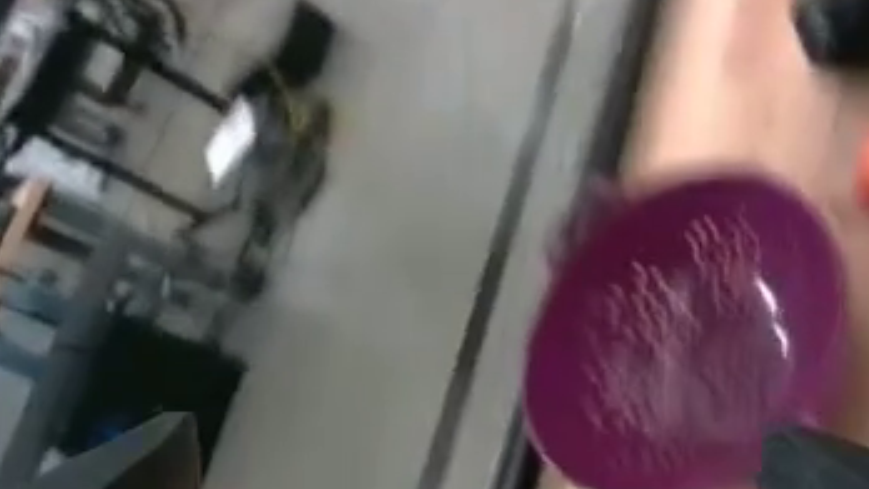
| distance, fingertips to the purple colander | 29 cm |
